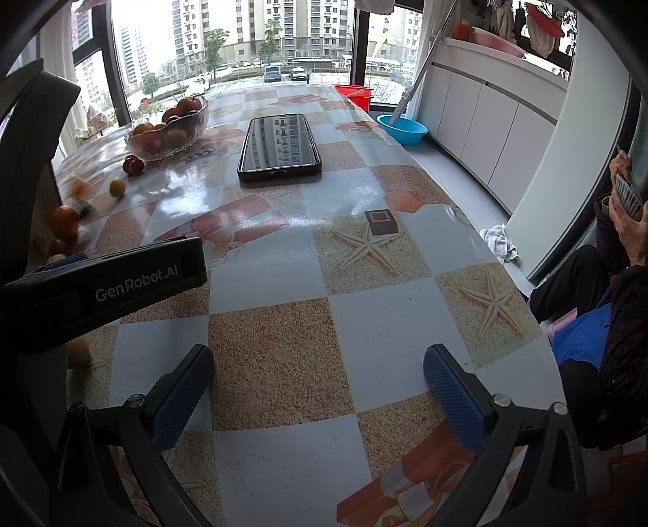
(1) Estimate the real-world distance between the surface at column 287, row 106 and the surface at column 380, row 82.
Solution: The Euclidean distance from the surface at column 287, row 106 to the surface at column 380, row 82 measures 181.3 cm.
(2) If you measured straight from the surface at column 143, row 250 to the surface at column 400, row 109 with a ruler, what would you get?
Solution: The segment joining the surface at column 143, row 250 and the surface at column 400, row 109 has a length of 181.6 cm.
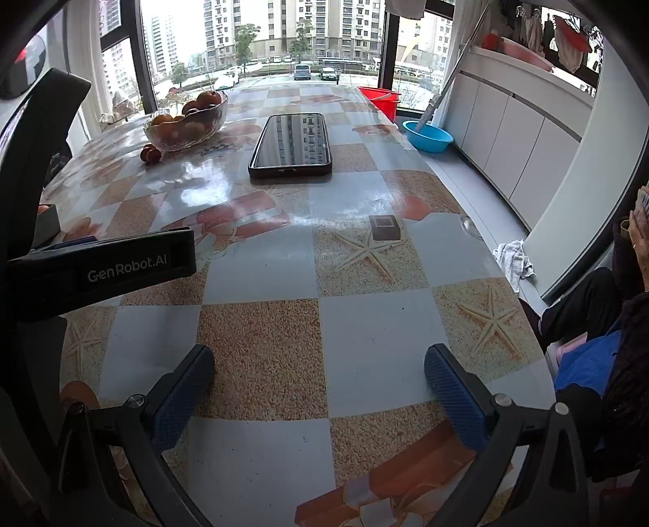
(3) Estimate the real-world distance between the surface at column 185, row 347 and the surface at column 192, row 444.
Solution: The Euclidean distance from the surface at column 185, row 347 to the surface at column 192, row 444 measures 5.2 cm.
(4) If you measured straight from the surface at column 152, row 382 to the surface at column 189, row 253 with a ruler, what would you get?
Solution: The segment joining the surface at column 152, row 382 and the surface at column 189, row 253 has a length of 7.3 cm.
